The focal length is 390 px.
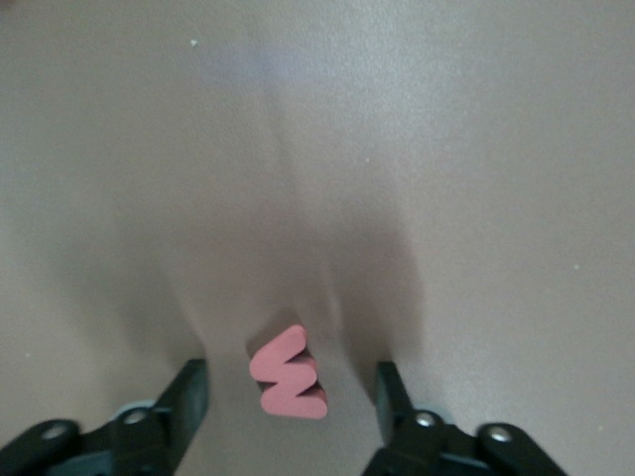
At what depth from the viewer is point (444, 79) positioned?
0.451 ft

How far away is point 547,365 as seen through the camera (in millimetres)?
149

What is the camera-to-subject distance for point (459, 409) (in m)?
0.152

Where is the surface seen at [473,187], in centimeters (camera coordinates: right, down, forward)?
(5.7, -1.9, 14.2)

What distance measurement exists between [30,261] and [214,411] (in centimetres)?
9.5

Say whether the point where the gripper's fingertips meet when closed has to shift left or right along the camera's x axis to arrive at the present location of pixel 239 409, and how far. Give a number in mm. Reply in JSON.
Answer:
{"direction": "left", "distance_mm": 22}

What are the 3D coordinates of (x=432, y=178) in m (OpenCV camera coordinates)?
(0.041, -0.023, 0.142)

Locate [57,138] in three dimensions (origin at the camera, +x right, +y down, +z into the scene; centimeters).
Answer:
(-10.0, -3.9, 14.5)

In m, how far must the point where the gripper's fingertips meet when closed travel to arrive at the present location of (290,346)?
0.027

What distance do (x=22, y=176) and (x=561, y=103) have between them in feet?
0.669

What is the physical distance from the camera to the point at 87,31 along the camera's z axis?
14.0 centimetres

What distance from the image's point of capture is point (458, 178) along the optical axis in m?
0.142

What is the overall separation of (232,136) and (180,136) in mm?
20

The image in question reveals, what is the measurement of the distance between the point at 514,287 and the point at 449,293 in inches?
0.97

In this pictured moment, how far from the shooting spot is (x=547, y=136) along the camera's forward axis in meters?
0.139

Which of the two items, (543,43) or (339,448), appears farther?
(339,448)

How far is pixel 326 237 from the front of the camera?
5.75 inches

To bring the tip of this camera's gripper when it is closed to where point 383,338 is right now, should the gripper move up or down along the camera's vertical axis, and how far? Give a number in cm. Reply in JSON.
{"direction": "up", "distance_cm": 2.1}

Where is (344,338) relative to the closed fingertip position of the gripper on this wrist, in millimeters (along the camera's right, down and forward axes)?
(21, -21, -13)

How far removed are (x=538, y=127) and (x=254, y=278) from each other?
0.119 meters

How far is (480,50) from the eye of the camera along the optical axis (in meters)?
0.136

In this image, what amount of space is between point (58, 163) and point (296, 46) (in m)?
0.101

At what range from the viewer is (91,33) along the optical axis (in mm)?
140
